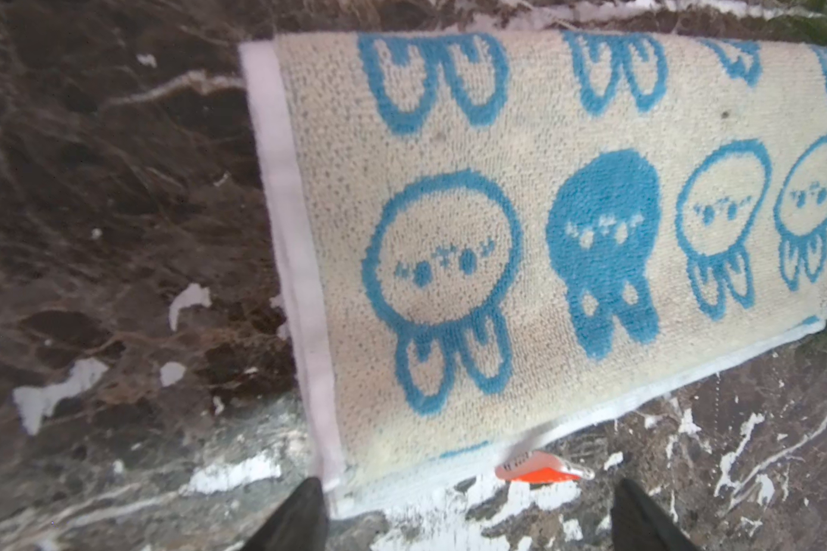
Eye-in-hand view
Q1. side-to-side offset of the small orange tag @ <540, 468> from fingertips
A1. Right by 0.030 m

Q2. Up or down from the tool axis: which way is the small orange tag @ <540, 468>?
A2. Down

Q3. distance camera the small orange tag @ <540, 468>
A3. 0.154 m

